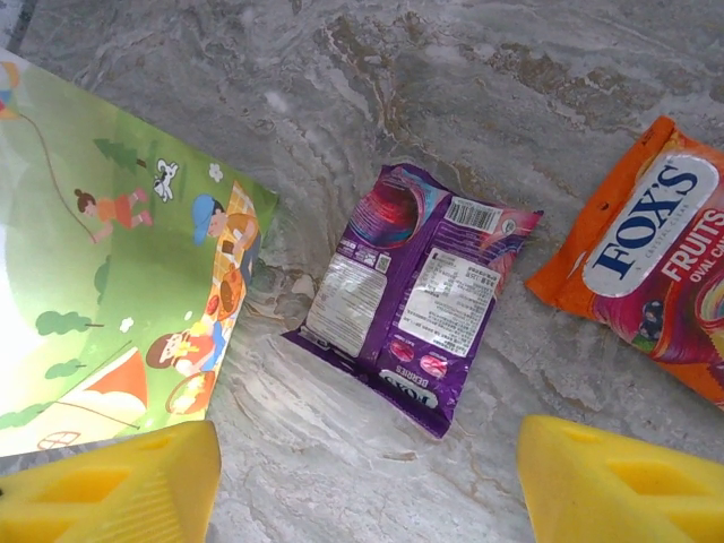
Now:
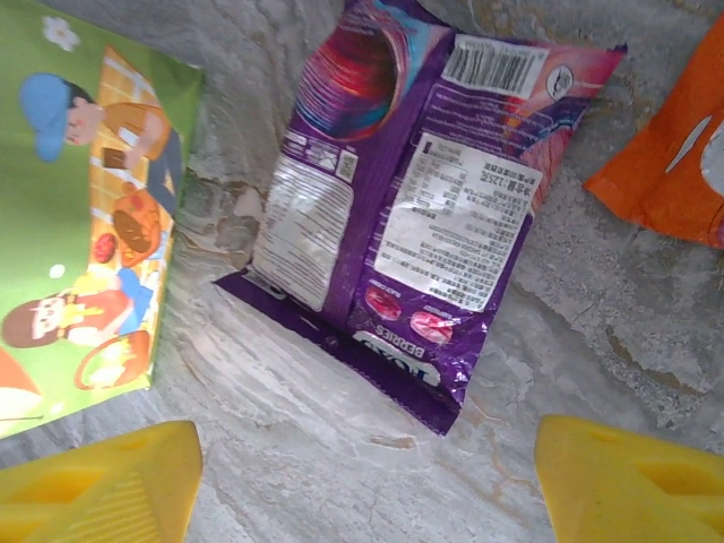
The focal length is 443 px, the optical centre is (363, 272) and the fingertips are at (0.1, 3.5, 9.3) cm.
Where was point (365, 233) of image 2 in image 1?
[393, 305]
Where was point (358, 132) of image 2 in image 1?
[391, 244]
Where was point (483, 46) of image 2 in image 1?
[467, 204]
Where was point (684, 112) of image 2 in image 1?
[574, 247]
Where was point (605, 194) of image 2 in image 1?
[536, 289]
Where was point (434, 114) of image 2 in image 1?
[439, 238]
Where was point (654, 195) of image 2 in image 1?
[561, 290]
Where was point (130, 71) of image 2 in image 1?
[243, 195]
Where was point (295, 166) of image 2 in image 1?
[346, 261]
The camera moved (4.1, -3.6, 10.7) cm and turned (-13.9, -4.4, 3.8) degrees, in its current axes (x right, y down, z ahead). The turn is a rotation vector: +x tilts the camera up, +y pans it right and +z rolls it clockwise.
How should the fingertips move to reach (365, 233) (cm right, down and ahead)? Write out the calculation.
Same point in image 1: (393, 305)
Lens distortion: small
With the camera's turn undone = (393, 305) rotated by (13.9, 4.4, -3.8) degrees = (427, 193)
Parallax in x = 427 − 365 = 62 px
Pixels from centre = 427 − 363 = 64 px
Depth = (focal length × move right − pixels from centre × move ahead) / parallax = (443 × 4.1 − 64 × 10.7) / 62 = (1816.3 − 684.8) / 62 = 1131.5 / 62 = 18.2 cm
Right of the camera = (x − centre x) × depth / focal length = (365 − 363) × 18.2 / 443 = 0.1 cm
Down from the camera = (y − centre y) × depth / focal length = (233 − 272) × 18.2 / 443 = -1.6 cm
Offset = (right, down, depth) − fingertips = (0.1, -1.6, 18.2) − (0.1, 3.5, 9.3) = (0.0, -5.1, 8.9) cm
If I closed now, would that point be between the fingertips? no
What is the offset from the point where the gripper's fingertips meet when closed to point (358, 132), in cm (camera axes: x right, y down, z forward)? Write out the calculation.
Same point in image 1: (391, 244)
Lens distortion: small
With the camera's turn undone = (391, 244) rotated by (13.9, 4.4, -3.8) degrees = (422, 128)
Parallax in x = 422 − 358 = 64 px
Pixels from centre = 422 − 363 = 59 px
Depth = (focal length × move right − pixels from centre × move ahead) / parallax = (443 × 4.1 − 59 × 10.7) / 64 = (1816.3 − 631.3) / 64 = 1185 / 64 = 18.5 cm
Right of the camera = (x − centre x) × depth / focal length = (358 − 363) × 18.5 / 443 = -0.2 cm
Down from the camera = (y − centre y) × depth / focal length = (132 − 272) × 18.5 / 443 = -5.8 cm
Offset = (right, down, depth) − fingertips = (-0.2, -5.8, 18.5) − (0.1, 3.5, 9.3) = (-0.3, -9.3, 9.2) cm
If I closed now, would that point be between the fingertips? no
